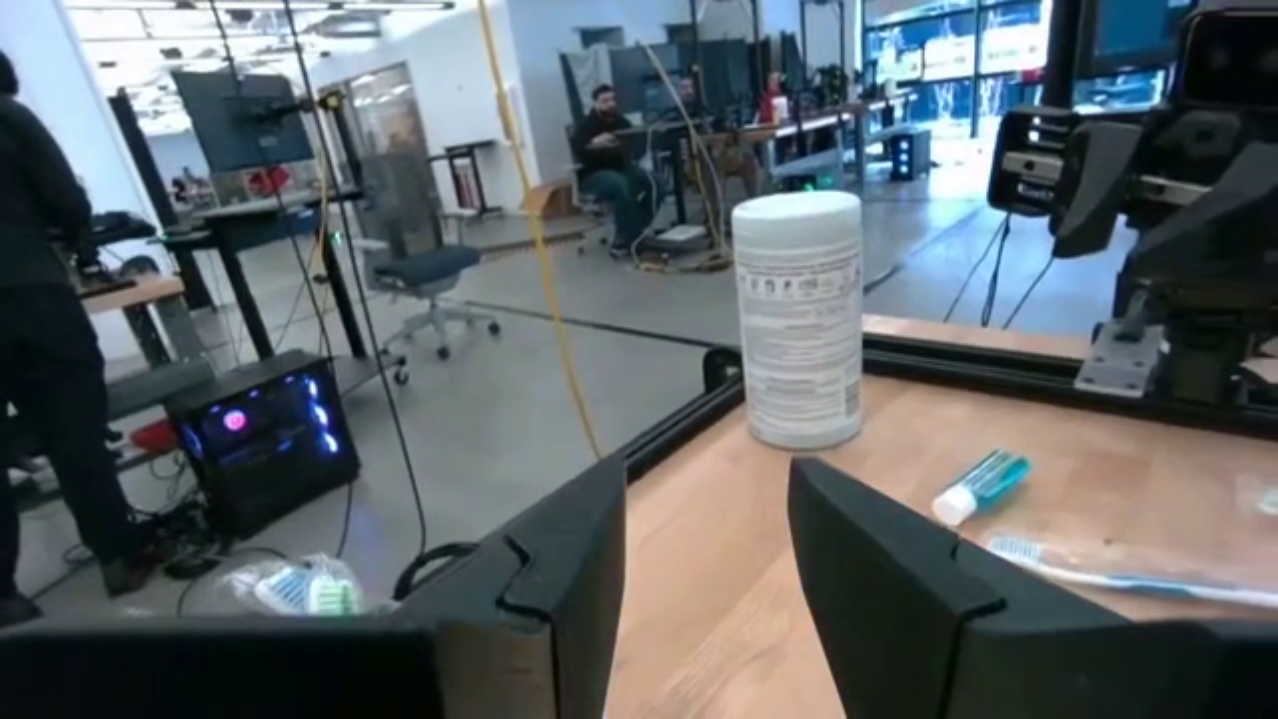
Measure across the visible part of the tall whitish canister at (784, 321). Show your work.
Real span ≈ 10.0 cm
Opposite edges: (741, 321), (861, 321)
Span in the image = 861 − 741 = 120 px
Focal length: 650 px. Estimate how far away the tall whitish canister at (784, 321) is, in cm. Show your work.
Distance from the camera = focal length × real span / span in the image = 650 × 10.0 / 120 = 54.2 cm
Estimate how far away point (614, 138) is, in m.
4.425
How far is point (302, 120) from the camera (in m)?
2.806
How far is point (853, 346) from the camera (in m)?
0.556
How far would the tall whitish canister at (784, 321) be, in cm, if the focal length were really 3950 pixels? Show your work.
Distance from the camera = focal length × real span / span in the image = 3950 × 10.0 / 120 = 329.2 cm
